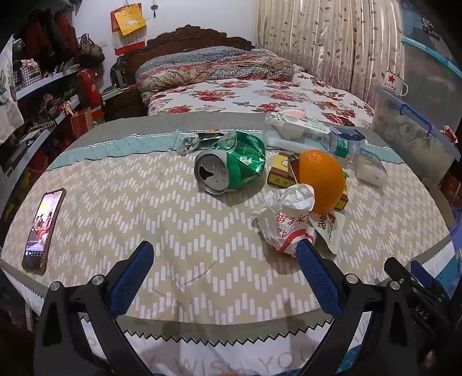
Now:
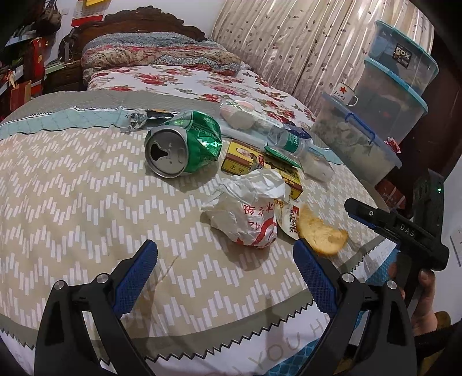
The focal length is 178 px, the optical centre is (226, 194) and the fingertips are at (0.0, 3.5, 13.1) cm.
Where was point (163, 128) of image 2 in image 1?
[206, 153]
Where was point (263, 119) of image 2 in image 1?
[309, 127]
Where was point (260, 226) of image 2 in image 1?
[287, 234]
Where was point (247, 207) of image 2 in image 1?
[280, 216]
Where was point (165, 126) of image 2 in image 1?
[208, 150]
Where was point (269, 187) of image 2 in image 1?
[298, 199]
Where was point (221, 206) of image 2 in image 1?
[261, 216]
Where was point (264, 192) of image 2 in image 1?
[293, 203]
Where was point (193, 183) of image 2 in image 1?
[240, 198]
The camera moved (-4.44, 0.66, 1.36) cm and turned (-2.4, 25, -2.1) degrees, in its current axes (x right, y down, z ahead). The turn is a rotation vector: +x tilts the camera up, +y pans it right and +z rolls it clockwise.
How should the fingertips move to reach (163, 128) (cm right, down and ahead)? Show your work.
In image 1: (206, 153)
Lens distortion: too large to triangulate
Depth by eye ≈ 16.8 cm
Right of the camera ≈ -6.6 cm
Down from the camera ≈ -6.8 cm
Offset = (right, down, depth) - fingertips = (-6.6, -6.8, 16.8) - (0.0, 3.5, 13.1) = (-6.6, -10.3, 3.7) cm
Would closing now pinch that exact spot? no
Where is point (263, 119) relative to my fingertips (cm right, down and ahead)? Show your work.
In image 1: (309, 127)
Lens distortion: too large to triangulate
Depth by eye ≈ 29.7 cm
Right of the camera ≈ 6.8 cm
Down from the camera ≈ -13.7 cm
Offset = (right, down, depth) - fingertips = (6.8, -13.7, 29.7) - (0.0, 3.5, 13.1) = (6.8, -17.2, 16.6) cm
Would closing now pinch that exact spot? no
